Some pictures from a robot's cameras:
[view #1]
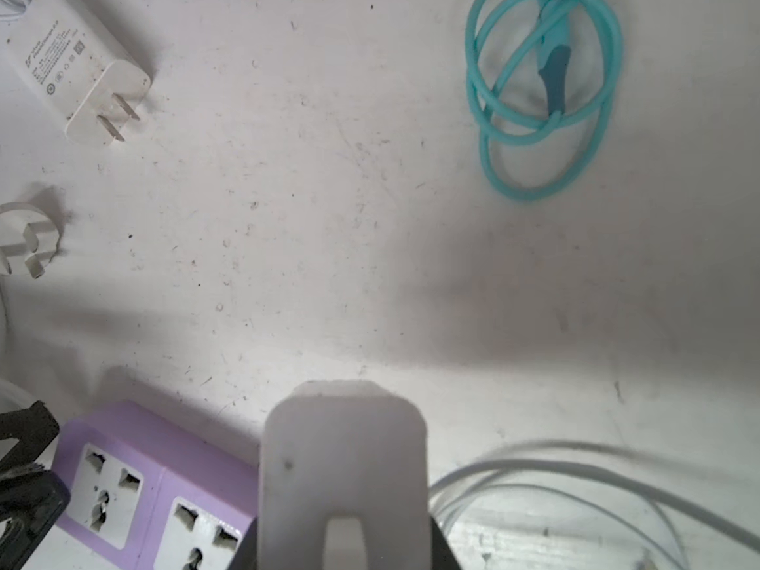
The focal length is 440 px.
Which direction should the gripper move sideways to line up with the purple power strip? Left.
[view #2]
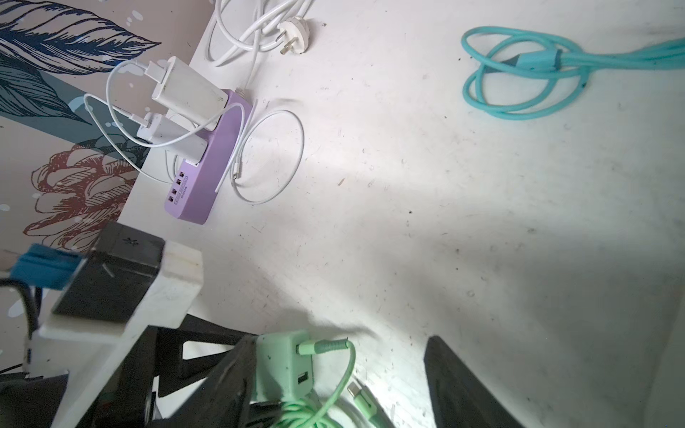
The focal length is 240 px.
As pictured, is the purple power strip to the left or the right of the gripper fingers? Left.
